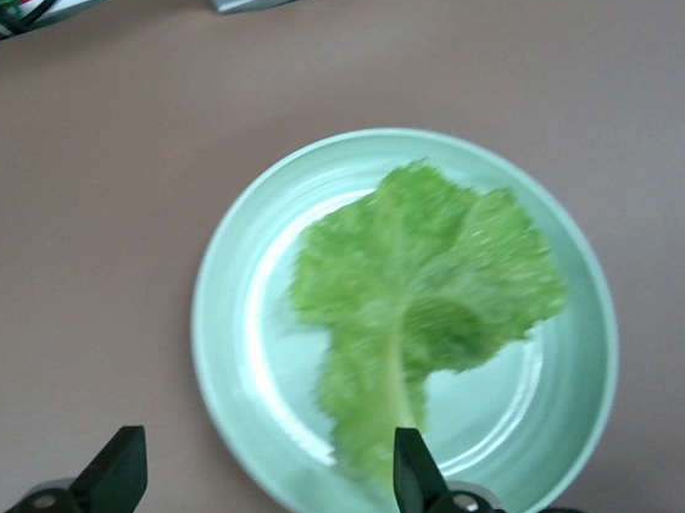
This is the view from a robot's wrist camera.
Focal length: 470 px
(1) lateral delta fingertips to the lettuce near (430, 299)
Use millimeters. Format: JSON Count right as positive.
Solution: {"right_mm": 73}
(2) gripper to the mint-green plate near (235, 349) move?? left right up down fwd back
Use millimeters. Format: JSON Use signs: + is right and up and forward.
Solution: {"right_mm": -20, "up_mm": 24, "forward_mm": 63}
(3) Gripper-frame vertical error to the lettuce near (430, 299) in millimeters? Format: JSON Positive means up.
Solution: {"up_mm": 48}
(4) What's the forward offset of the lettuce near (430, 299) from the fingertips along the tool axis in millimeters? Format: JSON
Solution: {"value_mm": 65}
